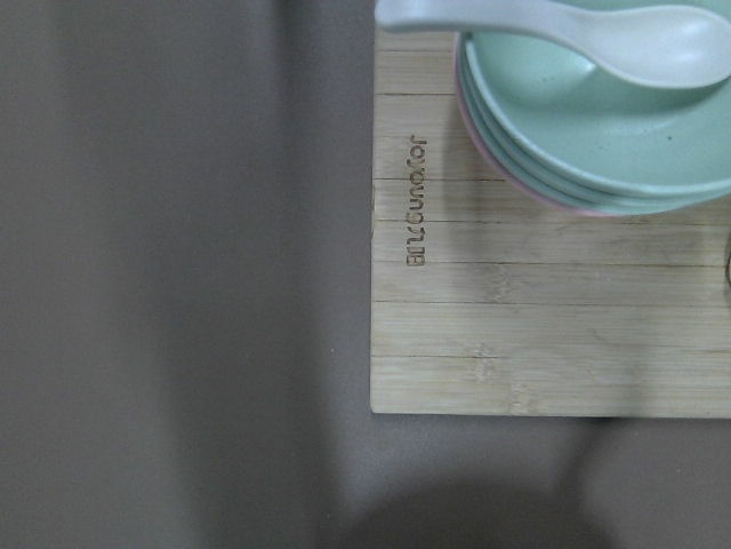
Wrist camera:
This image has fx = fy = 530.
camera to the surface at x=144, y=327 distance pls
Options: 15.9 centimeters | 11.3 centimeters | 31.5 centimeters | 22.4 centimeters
31.5 centimeters

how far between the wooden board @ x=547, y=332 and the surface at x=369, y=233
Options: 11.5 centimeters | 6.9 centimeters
11.5 centimeters

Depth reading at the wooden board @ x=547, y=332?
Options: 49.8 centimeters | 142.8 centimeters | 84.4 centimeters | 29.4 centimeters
29.4 centimeters

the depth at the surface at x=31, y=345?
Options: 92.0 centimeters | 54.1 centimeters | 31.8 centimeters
31.8 centimeters

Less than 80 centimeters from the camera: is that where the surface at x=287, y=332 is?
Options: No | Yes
Yes

